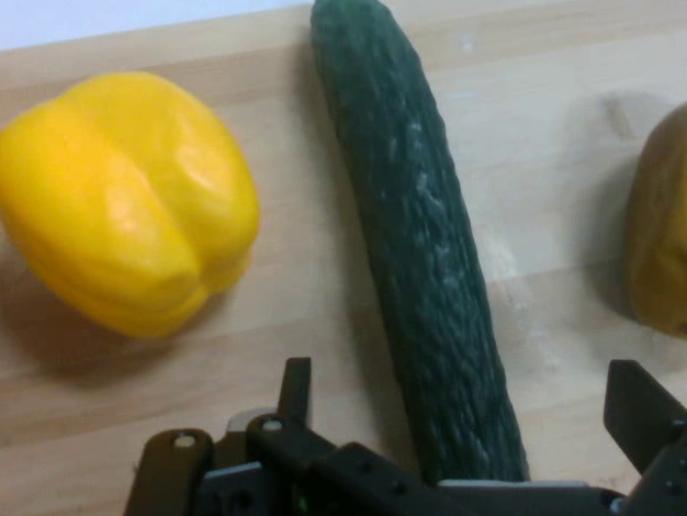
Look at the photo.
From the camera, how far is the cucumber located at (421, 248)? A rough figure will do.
221 millimetres

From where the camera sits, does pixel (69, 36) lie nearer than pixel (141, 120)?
no

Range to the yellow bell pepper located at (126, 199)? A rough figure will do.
187 millimetres

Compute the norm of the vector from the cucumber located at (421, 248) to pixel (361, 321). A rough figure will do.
42 millimetres

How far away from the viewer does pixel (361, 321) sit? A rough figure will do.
247 millimetres

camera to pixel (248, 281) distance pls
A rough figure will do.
250 millimetres

